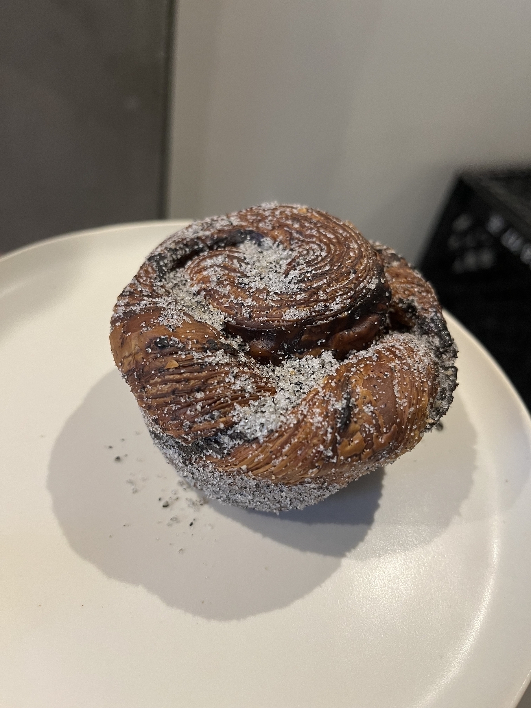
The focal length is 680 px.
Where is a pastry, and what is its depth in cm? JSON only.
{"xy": [280, 354], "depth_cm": 19.0}
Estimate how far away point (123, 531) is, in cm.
20.2
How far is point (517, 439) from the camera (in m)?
0.239
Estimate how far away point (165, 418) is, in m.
0.177
